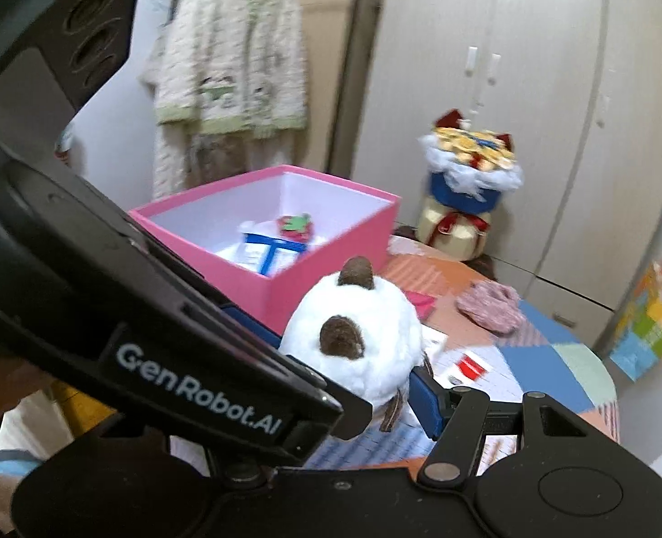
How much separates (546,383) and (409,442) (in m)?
0.210

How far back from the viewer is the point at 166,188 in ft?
3.296

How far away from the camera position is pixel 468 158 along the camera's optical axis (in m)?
0.712

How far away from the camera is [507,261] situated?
998 mm

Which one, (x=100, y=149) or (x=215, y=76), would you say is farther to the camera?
(x=100, y=149)

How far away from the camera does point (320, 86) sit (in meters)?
1.164

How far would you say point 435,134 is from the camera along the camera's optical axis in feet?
2.485

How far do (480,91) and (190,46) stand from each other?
2.815 ft

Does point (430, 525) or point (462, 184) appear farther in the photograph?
point (462, 184)

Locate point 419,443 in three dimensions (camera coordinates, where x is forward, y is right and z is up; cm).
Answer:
(25.6, 7.6, -15.0)

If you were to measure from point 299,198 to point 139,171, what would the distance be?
4.243ft

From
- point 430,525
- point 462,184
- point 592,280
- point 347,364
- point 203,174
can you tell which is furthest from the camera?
point 203,174

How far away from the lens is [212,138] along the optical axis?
4.743 feet

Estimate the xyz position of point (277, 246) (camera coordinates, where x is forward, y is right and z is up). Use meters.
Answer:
(0.412, -0.066, 0.028)

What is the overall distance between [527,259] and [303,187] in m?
0.810

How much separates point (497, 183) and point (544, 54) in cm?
49.1

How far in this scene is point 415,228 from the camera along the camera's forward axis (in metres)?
1.037

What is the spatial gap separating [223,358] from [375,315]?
0.270ft

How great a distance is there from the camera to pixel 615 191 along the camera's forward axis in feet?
2.404

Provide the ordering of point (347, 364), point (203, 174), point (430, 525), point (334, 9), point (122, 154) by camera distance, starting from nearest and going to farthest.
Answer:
point (430, 525)
point (347, 364)
point (334, 9)
point (122, 154)
point (203, 174)

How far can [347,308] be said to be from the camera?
0.132 m

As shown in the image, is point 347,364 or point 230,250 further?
point 230,250

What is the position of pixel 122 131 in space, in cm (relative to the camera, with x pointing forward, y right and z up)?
(124.0, -94.8, 64.6)
